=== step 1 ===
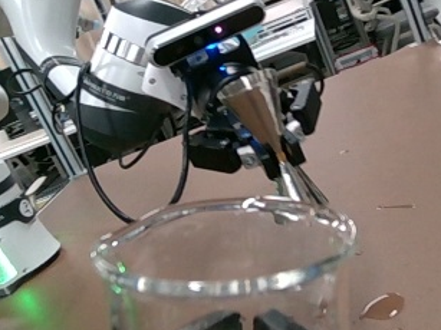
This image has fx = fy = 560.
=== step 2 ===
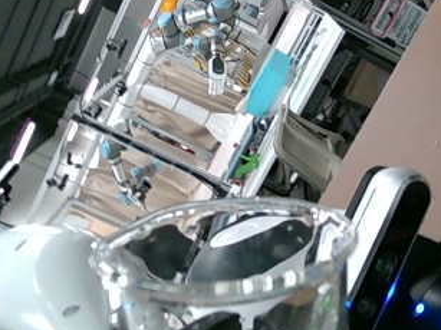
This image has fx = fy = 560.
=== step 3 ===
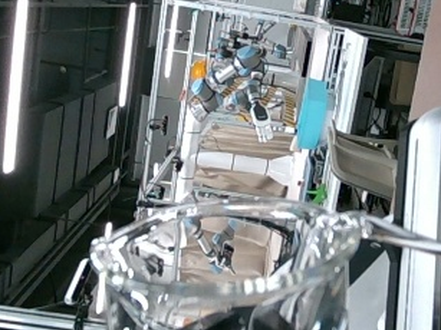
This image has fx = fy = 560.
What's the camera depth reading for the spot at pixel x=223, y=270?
14.0 cm
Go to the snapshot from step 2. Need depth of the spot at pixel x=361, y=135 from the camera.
136.3 cm
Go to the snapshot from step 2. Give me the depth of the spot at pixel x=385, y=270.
23.2 cm
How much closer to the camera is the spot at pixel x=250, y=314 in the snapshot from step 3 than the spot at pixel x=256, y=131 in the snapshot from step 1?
35.8 cm
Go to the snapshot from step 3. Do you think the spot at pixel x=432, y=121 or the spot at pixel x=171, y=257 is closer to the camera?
The spot at pixel x=171, y=257
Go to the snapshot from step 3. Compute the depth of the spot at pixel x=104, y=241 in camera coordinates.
12.5 cm
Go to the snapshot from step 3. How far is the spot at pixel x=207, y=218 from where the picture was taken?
14.2 cm
